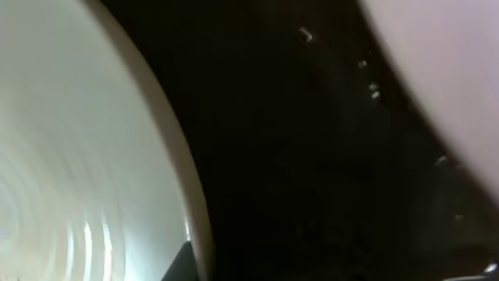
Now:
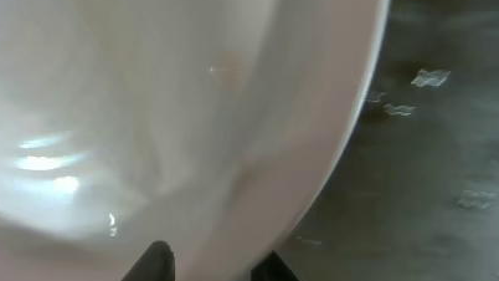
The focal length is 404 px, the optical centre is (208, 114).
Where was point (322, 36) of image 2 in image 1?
out of view
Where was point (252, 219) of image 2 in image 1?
out of view
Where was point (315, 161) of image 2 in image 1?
out of view
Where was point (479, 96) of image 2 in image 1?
out of view
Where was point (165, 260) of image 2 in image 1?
on the gripper
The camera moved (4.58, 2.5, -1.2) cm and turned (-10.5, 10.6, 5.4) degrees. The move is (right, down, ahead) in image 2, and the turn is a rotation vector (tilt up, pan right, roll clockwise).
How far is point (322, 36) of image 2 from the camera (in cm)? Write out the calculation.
Same point in image 1: out of view, so can't triangulate
Depth ≈ 8.5 cm
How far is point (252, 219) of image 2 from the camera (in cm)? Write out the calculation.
Same point in image 1: out of view, so can't triangulate
Depth ≈ 10.4 cm
